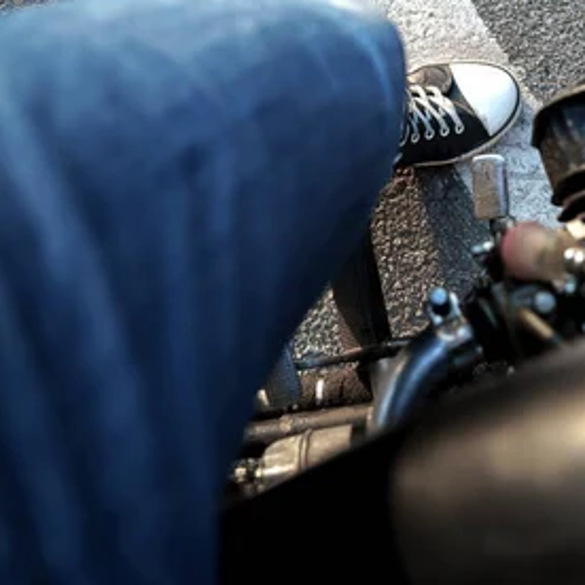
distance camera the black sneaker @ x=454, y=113 130.5 centimetres
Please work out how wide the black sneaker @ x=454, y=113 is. 10.0 centimetres
